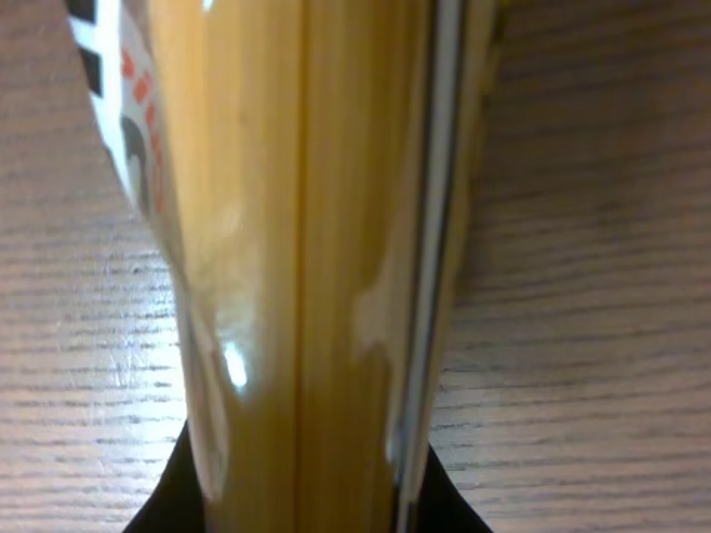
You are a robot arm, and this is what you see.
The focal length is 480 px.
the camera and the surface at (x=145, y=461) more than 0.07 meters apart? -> yep
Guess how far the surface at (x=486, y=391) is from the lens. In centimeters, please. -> Depth: 11.3 centimeters.
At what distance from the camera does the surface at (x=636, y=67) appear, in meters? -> 0.093 meters.
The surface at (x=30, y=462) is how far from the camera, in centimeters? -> It's about 12.2 centimeters away.
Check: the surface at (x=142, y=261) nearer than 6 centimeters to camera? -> nope
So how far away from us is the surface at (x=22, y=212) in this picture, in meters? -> About 0.102 meters.
